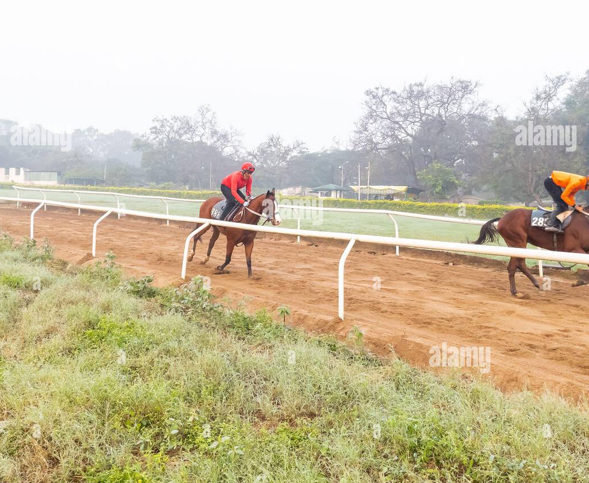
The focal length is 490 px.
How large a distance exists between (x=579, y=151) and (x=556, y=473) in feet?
110

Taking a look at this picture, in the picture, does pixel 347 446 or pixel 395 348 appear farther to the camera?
pixel 395 348

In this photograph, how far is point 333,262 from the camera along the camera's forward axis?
355 inches

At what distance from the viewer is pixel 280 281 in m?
7.11

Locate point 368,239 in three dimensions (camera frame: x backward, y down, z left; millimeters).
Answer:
(-4894, -17, -736)

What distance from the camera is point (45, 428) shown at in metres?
2.64

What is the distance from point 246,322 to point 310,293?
5.84 ft

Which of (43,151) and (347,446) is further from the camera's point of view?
(43,151)

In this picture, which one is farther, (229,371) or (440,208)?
(440,208)

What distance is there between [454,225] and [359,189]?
77.5ft

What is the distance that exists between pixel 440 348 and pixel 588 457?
1.61 meters

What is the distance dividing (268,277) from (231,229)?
3.20ft

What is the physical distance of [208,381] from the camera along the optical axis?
10.5 feet

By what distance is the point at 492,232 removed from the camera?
24.0ft

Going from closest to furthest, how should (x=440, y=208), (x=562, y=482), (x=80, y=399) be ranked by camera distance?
(x=562, y=482) < (x=80, y=399) < (x=440, y=208)

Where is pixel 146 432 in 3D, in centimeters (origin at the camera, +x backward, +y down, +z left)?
(-263, 101, 79)

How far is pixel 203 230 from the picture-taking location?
7267 millimetres

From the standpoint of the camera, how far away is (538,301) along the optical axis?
6239mm

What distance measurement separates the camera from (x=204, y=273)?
296 inches

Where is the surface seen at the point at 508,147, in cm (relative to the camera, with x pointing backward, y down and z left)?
(-3188, -608, -1381)

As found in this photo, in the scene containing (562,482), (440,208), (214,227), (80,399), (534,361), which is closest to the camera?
(562,482)

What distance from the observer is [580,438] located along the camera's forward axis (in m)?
2.48

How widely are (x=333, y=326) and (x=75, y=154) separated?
5460 cm
